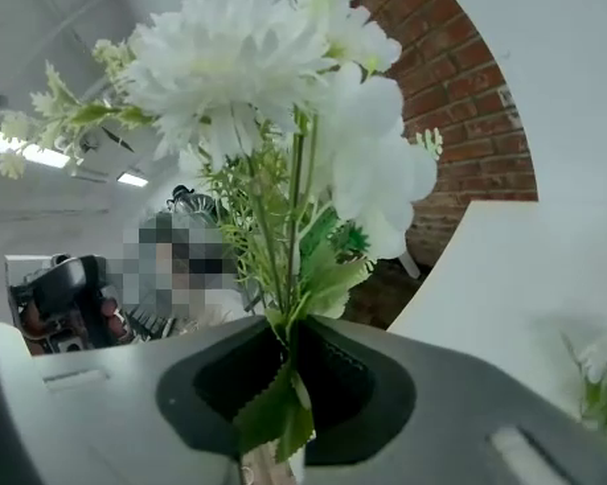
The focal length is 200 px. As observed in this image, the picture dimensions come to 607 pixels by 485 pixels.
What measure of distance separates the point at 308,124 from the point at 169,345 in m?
0.11

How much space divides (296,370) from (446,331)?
281 millimetres

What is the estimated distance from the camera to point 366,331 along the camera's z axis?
0.08m

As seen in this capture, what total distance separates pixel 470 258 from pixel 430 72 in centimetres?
45.8

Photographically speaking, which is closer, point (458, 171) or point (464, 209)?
point (458, 171)

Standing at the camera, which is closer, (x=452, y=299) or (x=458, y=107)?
(x=452, y=299)

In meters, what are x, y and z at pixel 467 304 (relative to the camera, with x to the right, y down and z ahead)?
(0.257, 0.103, 0.265)

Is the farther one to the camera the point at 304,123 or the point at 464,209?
the point at 464,209

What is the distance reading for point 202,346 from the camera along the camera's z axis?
0.07m

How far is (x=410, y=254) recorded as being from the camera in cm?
121.5

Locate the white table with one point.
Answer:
(533, 267)

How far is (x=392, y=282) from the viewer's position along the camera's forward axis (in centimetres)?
141.2

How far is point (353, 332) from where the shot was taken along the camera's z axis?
0.274 feet

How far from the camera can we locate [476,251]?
0.30 metres

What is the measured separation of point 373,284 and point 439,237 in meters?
0.75

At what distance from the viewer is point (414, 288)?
1240 millimetres

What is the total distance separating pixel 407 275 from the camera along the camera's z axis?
1.34 meters

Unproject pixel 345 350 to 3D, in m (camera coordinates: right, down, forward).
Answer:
(0.016, 0.040, 0.070)
